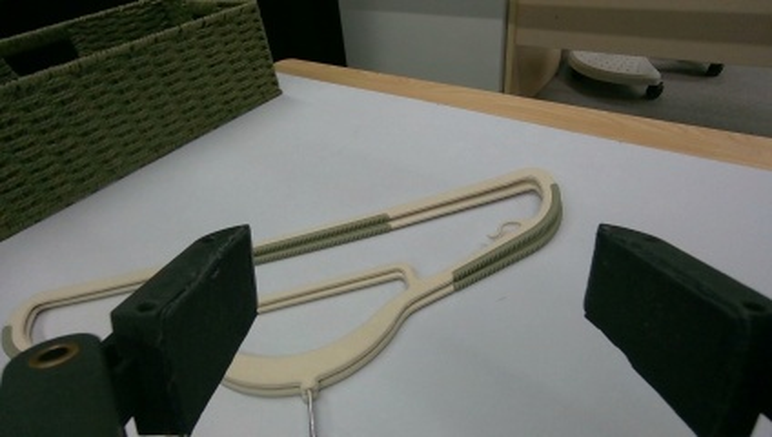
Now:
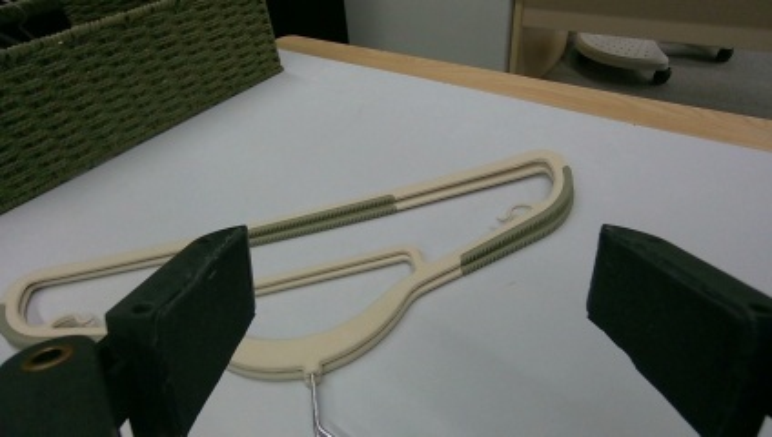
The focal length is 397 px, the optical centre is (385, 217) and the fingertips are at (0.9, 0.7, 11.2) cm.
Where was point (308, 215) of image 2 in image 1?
[304, 235]
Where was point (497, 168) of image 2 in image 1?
[488, 186]
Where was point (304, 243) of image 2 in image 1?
[301, 262]
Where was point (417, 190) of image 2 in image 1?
[412, 208]
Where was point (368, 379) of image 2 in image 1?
[364, 394]
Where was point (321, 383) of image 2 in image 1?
[317, 398]
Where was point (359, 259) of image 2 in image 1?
[353, 277]
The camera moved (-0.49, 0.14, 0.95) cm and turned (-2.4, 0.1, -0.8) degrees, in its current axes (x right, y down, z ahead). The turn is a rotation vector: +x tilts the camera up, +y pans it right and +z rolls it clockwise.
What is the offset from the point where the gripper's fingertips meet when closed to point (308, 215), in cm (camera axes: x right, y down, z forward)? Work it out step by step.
Same point in image 1: (304, 235)
Lens distortion: small
With the camera's turn undone = (304, 235) rotated by (2.4, -0.1, 0.8) degrees = (303, 217)
Disparity in x = 303 - 308 = -5 px, too small to triangulate
Estimated depth: about 30.4 cm
Right of the camera = (x - centre x) * depth / focal length = (308 - 385) * 30.4 / 397 = -5.9 cm
Down from the camera = (y - centre y) * depth / focal length = (215 - 217) * 30.4 / 397 = -0.2 cm
Offset = (right, down, depth) - fingertips = (-5.9, -0.2, 30.4) - (0.9, 0.7, 11.2) = (-6.8, -0.9, 19.2) cm
Between the fingers? no
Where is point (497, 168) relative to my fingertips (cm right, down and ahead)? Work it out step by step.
Same point in image 1: (488, 186)
Lens distortion: small
With the camera's turn undone = (488, 186) rotated by (2.4, -0.1, 0.8) degrees = (488, 171)
Disparity in x = 488 - 497 = -9 px, too small to triangulate
Estimated depth: about 31.4 cm
Right of the camera = (x - centre x) * depth / focal length = (497 - 385) * 31.4 / 397 = 8.9 cm
Down from the camera = (y - centre y) * depth / focal length = (168 - 217) * 31.4 / 397 = -3.9 cm
Offset = (right, down, depth) - fingertips = (8.9, -3.9, 31.4) - (0.9, 0.7, 11.2) = (8.0, -4.6, 20.2) cm
Between the fingers? no
